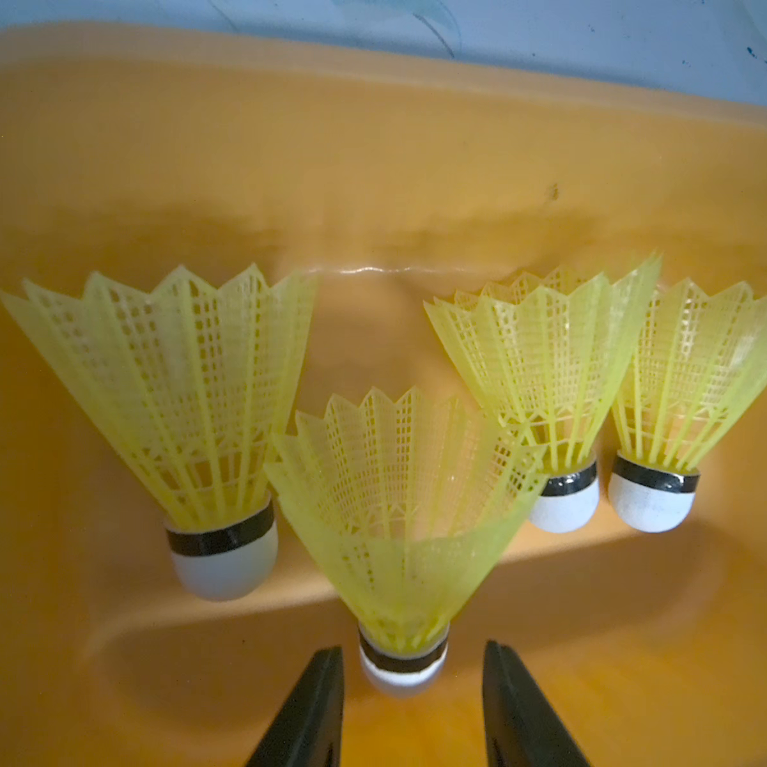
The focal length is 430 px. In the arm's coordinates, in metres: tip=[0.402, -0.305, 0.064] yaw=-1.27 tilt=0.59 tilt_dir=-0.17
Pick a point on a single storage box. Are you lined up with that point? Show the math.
Single storage box: pixel (744, 199)
Going straight down, the gripper lands at: (372, 585)
Error right in the picture ~ 0.088 m
Error up in the picture ~ 0.102 m
Picture right, in the arm's axes = (cos(yaw), sin(yaw)) = (cos(-1.27), sin(-1.27)) = (0.296, -0.955)
Picture up, in the arm's axes = (-sin(yaw), cos(yaw)) = (0.955, 0.296)
Move = error right * picture right + error up * picture up = 0.088 * (0.296, -0.955) + 0.102 * (0.955, 0.296) = (0.123, -0.054) m
New position = tip + move = (0.402, -0.305) + (0.123, -0.054) = (0.525, -0.359) m
Distance to move = sqrt(0.123**2 + (-0.054)**2) = 0.134 m
Lined up (within 0.02 m)? 0.134 >= 0.02, so no
